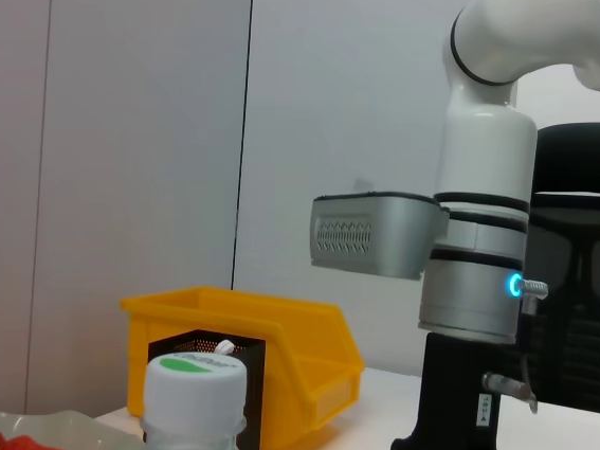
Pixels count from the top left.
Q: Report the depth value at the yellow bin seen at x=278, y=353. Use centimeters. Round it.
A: I'd estimate 57 cm.
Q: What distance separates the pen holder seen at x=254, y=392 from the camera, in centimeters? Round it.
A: Around 53 cm.
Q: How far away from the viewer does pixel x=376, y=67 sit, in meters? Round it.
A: That's 0.91 m.
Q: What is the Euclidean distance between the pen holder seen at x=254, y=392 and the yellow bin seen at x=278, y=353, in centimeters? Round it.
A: Straight line: 5 cm.
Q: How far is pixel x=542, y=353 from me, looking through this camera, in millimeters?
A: About 1658 mm.
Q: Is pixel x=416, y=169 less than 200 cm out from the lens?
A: yep
